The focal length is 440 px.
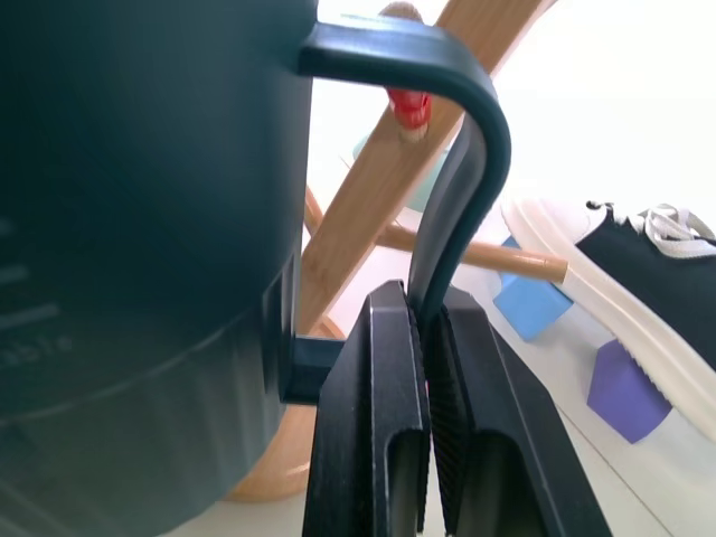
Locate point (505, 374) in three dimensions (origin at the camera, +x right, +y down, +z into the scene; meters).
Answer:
(0.023, 0.016, 0.066)

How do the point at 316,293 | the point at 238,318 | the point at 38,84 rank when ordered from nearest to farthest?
1. the point at 38,84
2. the point at 238,318
3. the point at 316,293

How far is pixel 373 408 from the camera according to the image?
0.200 ft

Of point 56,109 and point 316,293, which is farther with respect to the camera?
point 316,293

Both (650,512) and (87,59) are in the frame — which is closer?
(87,59)

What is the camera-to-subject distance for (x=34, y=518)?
75mm

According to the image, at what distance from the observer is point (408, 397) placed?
0.062 m

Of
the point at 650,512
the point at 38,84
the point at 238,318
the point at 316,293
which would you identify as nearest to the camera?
the point at 38,84

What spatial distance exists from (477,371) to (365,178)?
0.324ft

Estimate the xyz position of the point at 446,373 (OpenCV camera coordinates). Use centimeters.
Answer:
(1.5, 1.6, 6.9)

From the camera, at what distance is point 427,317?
0.078 m

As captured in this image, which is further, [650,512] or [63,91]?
[650,512]

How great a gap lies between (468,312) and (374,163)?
0.085 metres

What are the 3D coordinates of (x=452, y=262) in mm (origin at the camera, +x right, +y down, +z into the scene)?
(17, -1, 73)

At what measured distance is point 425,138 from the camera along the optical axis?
0.455ft

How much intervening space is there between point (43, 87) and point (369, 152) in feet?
0.361

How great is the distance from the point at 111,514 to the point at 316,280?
113 mm

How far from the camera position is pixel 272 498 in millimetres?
208

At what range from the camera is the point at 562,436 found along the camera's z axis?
61 millimetres

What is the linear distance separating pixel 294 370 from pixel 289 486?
0.462 feet

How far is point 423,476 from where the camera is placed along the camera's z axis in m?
0.063

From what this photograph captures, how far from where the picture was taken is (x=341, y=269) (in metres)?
0.176

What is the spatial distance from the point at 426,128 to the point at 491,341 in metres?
0.085
